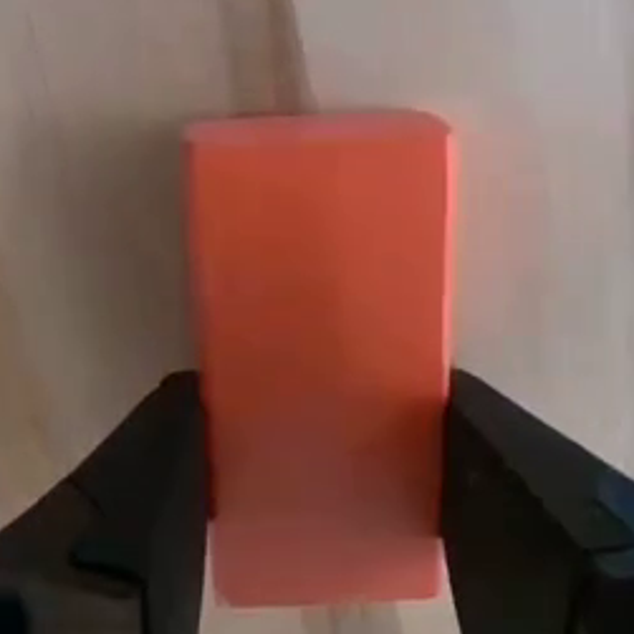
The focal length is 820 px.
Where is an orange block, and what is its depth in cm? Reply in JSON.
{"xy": [317, 203], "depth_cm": 8.5}
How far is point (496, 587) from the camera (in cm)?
7.8
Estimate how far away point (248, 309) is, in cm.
8.9
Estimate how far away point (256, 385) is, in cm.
9.1
